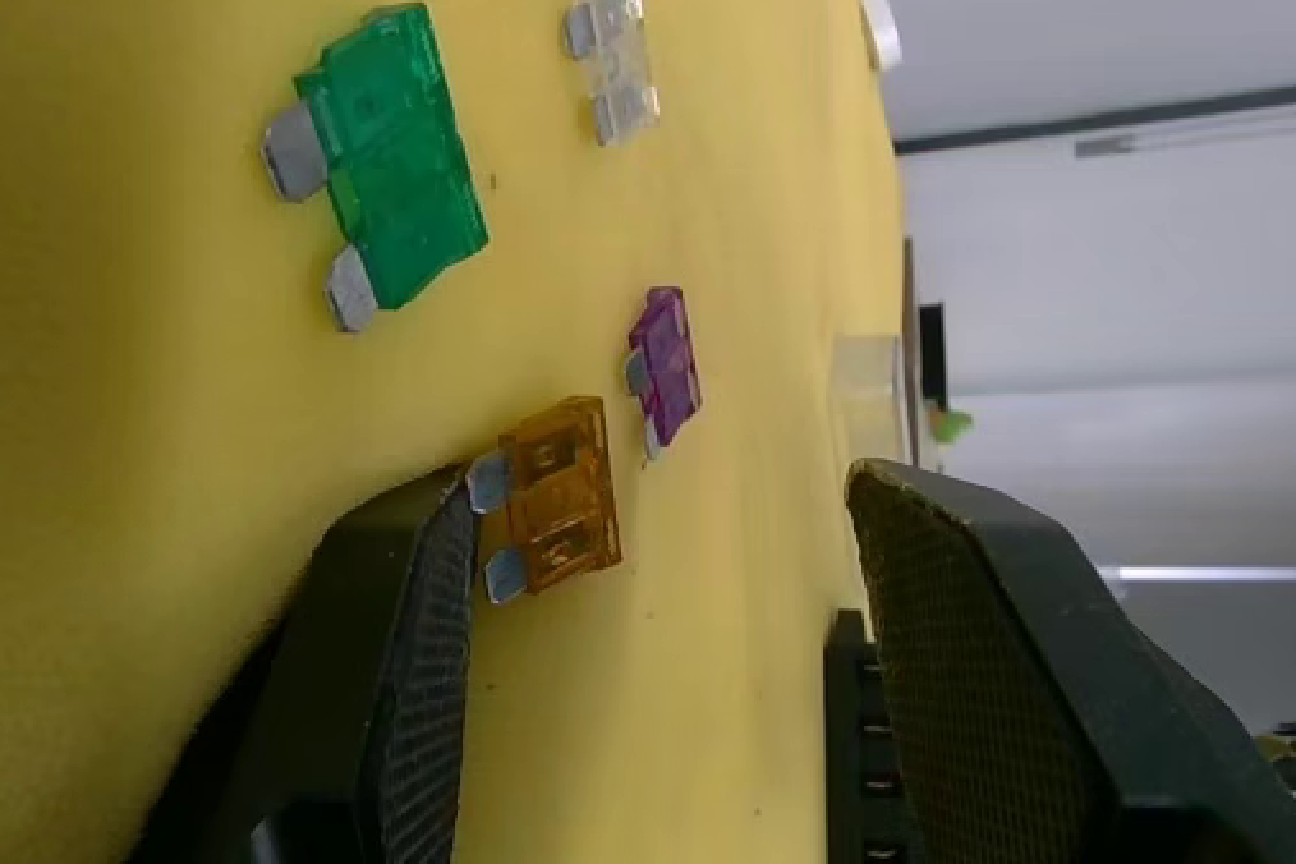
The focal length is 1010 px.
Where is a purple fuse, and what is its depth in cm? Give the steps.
Position in the image: (663, 377)
Opposite edges: (646, 294), (673, 437)
Size in the image = √((673 - 646)² + (437 - 294)²) = 146 px
Actual size ≈ 2.0 cm
Depth = focal length · actual size / size in the image = 1010 · 2.0 / 146 = 13.8 cm
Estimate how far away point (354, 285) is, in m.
0.076
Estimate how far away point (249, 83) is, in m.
0.067
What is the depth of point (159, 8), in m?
0.060
